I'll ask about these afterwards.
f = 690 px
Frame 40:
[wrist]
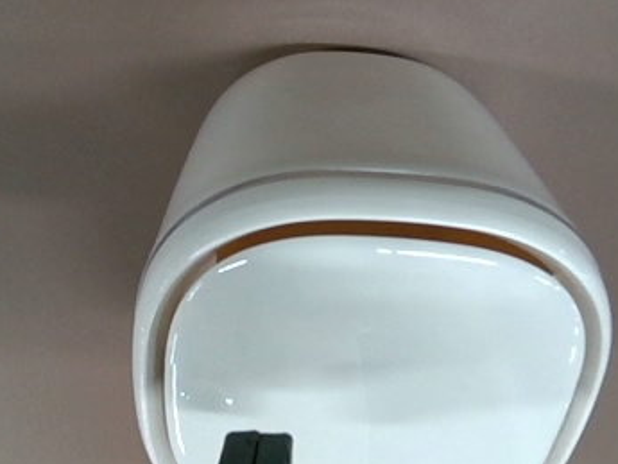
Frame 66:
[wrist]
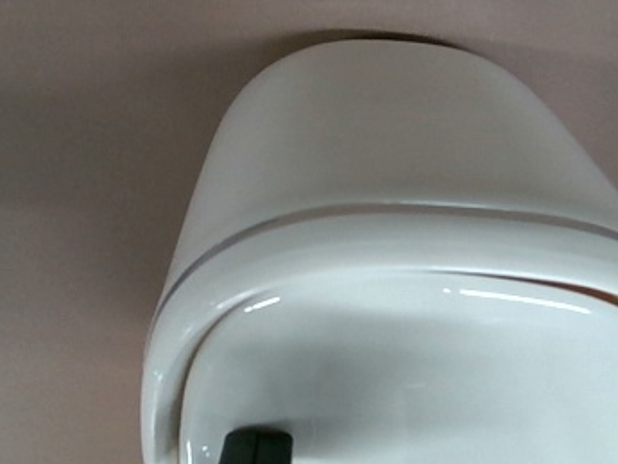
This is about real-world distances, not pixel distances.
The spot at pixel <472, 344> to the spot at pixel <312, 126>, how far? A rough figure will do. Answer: My estimate is 3 inches.
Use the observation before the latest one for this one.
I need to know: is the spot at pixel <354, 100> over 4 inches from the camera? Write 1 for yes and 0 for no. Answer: 1
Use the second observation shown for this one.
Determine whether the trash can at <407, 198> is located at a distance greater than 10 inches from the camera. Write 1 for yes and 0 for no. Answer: 0
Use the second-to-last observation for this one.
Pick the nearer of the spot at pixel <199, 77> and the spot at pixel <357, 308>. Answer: The nearer one is the spot at pixel <357, 308>.
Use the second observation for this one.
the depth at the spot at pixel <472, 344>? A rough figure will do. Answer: Around 5 inches.
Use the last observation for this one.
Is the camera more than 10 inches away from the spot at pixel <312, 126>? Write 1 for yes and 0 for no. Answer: 0
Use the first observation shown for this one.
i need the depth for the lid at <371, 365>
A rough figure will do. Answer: The camera is 7 inches from the lid at <371, 365>.
